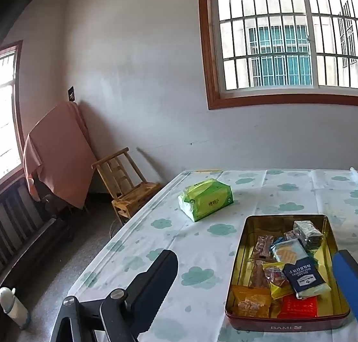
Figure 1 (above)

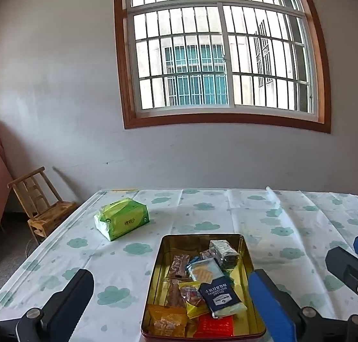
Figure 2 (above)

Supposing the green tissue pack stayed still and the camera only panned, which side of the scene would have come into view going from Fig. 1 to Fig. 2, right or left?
right
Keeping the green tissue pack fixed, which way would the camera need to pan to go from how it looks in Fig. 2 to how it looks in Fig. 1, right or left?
left
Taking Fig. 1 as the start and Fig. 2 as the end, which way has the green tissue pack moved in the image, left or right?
left
